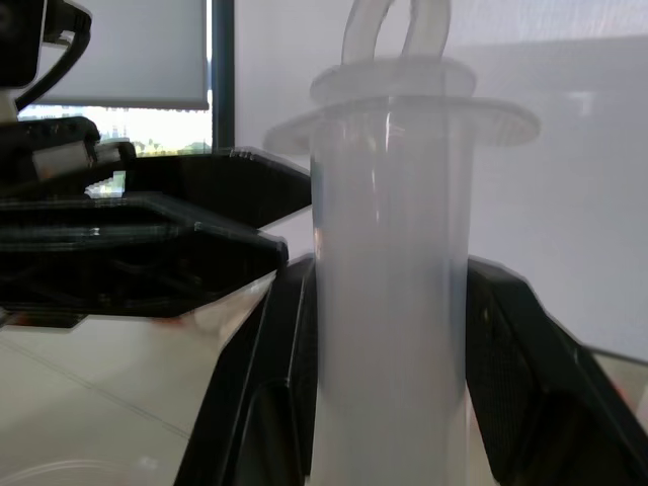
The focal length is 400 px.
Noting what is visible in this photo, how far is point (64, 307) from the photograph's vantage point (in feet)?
0.291

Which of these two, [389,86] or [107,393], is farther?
[107,393]

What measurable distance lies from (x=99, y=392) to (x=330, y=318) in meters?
0.407

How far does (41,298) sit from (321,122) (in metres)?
0.072

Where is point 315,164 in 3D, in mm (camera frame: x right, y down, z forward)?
(-1, -17, 87)

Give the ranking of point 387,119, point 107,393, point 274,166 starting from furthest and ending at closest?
point 107,393 > point 274,166 > point 387,119

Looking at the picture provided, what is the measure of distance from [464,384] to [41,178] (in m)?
0.125

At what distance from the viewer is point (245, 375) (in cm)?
6.1

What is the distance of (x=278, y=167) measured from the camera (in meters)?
0.134

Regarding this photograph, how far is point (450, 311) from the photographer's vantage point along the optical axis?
0.082m

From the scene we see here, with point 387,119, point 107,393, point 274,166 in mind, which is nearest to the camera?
point 387,119

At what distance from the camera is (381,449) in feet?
0.283

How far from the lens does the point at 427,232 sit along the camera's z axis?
8.0 centimetres

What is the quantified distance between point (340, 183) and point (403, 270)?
22mm

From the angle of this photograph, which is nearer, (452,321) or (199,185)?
(452,321)

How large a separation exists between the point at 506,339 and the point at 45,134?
132mm

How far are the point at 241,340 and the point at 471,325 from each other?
0.152ft

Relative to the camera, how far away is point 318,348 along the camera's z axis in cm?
9.0

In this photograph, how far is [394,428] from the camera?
0.280 ft

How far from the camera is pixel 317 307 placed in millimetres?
89

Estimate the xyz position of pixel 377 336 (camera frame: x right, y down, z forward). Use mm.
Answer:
(12, 19, 83)

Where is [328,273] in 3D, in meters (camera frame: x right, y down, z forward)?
(0.002, 0.007, 0.086)

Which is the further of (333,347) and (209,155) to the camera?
(209,155)
